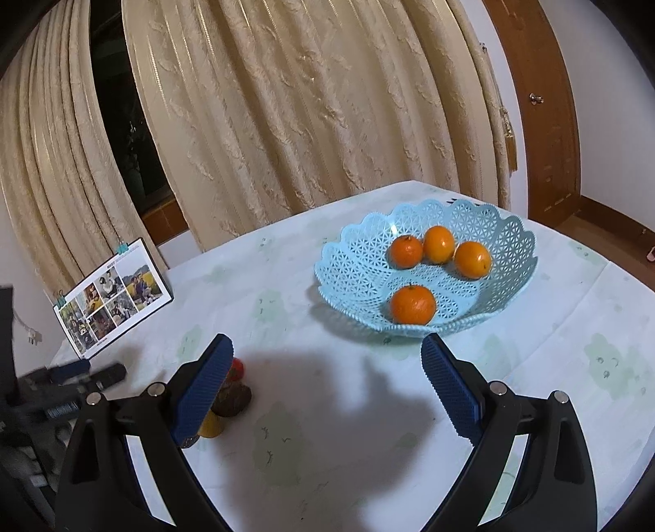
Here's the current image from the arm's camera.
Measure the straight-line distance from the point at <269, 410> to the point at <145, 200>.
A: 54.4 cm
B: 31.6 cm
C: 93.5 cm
C
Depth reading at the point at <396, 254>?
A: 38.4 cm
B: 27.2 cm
B
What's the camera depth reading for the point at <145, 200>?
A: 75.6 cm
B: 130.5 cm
A
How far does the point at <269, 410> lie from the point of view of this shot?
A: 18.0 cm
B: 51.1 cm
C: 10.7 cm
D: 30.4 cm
A
